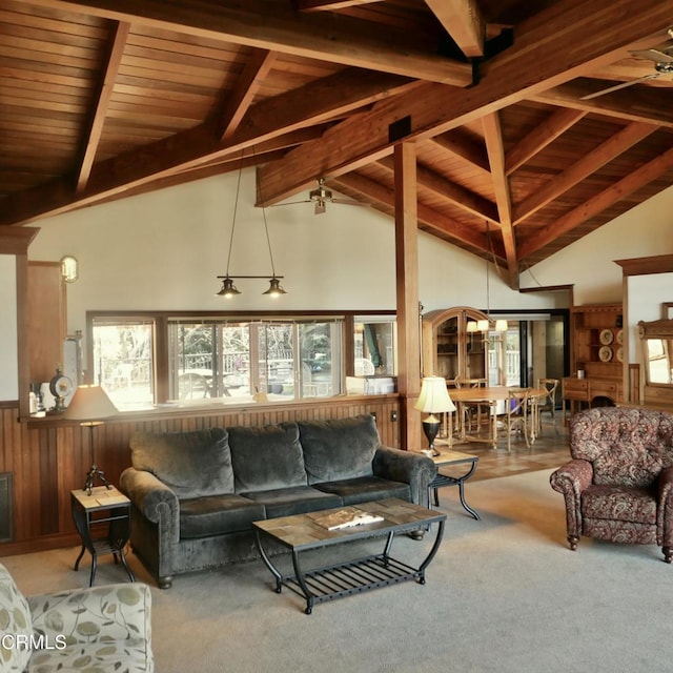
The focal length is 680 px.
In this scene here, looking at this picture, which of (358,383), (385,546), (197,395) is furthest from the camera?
(197,395)

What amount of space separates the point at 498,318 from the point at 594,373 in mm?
1780

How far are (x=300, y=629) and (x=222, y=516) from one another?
3.35 feet

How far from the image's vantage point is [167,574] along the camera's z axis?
4.19 m

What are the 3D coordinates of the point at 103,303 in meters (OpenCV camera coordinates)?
(-2.85, -0.41, 8.35)

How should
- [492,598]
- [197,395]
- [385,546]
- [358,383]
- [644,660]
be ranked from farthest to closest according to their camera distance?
[197,395]
[358,383]
[385,546]
[492,598]
[644,660]

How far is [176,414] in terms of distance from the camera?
551 centimetres

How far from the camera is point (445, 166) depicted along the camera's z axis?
8742mm

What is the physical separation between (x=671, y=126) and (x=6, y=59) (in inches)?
237

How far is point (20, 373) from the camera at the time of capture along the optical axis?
4953 mm

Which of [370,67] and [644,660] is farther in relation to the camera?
[370,67]

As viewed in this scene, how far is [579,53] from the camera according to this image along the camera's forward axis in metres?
4.52

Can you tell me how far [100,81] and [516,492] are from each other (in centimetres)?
498

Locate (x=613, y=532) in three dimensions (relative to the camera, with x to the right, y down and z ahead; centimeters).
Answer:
(189, 134, 466)

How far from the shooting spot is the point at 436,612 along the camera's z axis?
3.76 metres

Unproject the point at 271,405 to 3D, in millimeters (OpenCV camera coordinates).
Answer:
(-560, 597, 5914)

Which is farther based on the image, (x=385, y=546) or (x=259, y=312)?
(x=259, y=312)

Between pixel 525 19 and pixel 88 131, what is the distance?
11.8 ft

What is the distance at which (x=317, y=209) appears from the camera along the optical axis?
26.5ft

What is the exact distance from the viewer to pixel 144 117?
236 inches

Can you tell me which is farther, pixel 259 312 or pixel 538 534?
pixel 259 312

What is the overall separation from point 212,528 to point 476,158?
5.59 m

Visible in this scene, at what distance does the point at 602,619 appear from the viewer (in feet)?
12.0
